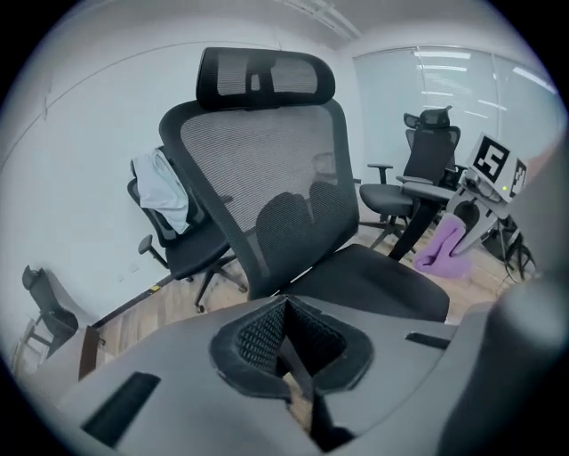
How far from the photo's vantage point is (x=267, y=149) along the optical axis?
0.285 m

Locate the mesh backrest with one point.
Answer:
(268,168)

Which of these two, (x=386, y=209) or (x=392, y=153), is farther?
(x=392, y=153)

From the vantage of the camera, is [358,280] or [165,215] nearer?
[358,280]

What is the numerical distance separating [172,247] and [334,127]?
3.895 ft

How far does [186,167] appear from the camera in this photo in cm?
21.6

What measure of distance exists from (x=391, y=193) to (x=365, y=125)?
1843mm

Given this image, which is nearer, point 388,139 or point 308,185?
point 308,185

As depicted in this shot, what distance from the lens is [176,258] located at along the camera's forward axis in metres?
0.708

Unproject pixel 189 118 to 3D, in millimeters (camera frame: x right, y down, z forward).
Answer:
(-189, -223, 190)

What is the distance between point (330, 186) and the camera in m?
0.383

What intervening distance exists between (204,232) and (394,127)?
278.4 cm

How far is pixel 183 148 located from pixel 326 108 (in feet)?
1.345

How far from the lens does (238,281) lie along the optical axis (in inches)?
37.96

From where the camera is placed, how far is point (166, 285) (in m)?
1.085

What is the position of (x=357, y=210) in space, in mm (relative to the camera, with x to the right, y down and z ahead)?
(268, -70, 452)

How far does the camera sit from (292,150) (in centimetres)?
31.3

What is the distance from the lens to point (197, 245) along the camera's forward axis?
807 mm
